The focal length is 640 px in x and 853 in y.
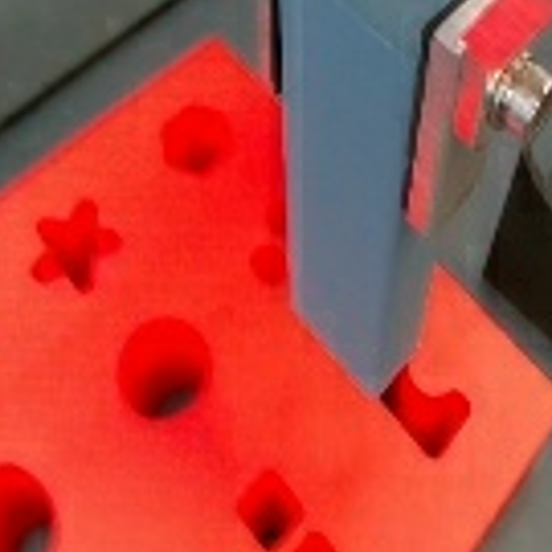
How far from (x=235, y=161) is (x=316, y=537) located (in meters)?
0.141

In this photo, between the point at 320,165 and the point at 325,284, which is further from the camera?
the point at 325,284

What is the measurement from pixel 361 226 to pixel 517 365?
144mm

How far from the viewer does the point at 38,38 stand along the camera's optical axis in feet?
1.281

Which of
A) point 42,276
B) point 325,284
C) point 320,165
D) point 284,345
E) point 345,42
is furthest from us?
point 42,276

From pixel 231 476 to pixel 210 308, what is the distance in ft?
0.188

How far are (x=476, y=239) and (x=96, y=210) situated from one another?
0.659 feet

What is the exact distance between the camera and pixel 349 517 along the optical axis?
0.236 meters

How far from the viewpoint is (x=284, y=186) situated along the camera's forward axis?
0.305m

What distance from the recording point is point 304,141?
0.149m

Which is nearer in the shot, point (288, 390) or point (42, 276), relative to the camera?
point (288, 390)

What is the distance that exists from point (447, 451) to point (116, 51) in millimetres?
288

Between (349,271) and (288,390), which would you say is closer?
(349,271)

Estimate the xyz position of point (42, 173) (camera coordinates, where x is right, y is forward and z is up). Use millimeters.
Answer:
(-109, 310, 36)

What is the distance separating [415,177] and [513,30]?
3.1cm

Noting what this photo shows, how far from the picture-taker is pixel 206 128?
336 millimetres

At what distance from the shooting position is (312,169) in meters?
0.152

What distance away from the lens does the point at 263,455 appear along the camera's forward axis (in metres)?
0.247

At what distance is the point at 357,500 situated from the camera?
0.239 meters

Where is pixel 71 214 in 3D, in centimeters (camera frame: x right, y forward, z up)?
(-9.3, 30.0, 2.1)

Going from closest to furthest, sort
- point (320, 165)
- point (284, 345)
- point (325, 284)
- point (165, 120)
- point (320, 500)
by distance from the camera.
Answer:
point (320, 165)
point (325, 284)
point (320, 500)
point (284, 345)
point (165, 120)

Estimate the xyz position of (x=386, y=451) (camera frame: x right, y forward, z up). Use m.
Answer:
(0.043, 0.246, -0.051)

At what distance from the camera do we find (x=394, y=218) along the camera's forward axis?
13.7 cm
